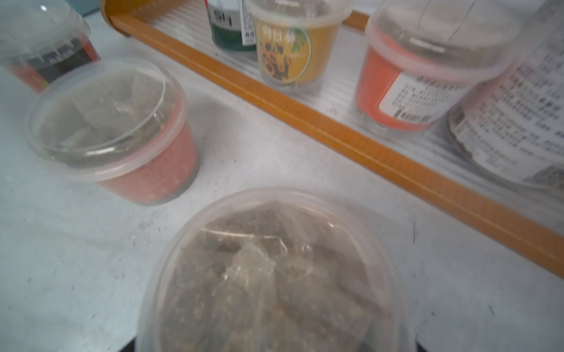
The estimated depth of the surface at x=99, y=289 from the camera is 5 inches.
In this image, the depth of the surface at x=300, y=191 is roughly 6 inches.
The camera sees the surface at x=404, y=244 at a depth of 5 inches.
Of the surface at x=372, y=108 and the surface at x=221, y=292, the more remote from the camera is the surface at x=372, y=108.
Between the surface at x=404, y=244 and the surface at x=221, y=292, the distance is 5 inches.
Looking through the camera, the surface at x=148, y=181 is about 5 inches away.
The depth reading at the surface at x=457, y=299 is 5 inches.
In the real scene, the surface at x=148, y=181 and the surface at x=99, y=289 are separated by 3 inches, point to point.
